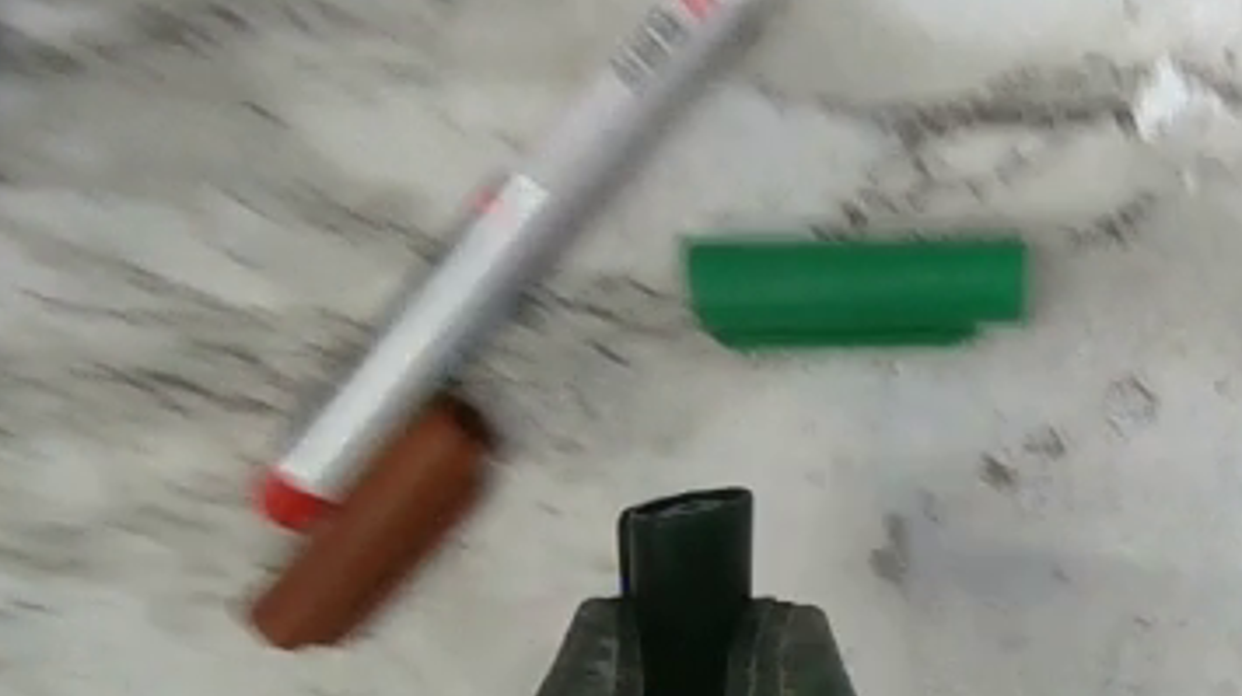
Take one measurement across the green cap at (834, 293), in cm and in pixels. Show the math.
Physical size ≈ 4.1 cm
Edges: (687, 293), (1026, 293)
Apparent size = 1026 - 687 = 339 px
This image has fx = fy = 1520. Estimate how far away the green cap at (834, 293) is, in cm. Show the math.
Depth = focal length · physical size / apparent size = 1520 · 4.1 / 339 = 18.4 cm
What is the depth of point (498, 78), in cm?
19.5
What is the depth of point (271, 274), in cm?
20.5
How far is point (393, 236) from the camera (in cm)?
20.1
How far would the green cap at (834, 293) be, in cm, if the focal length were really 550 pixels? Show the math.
Depth = focal length · physical size / apparent size = 550 · 4.1 / 339 = 6.7 cm
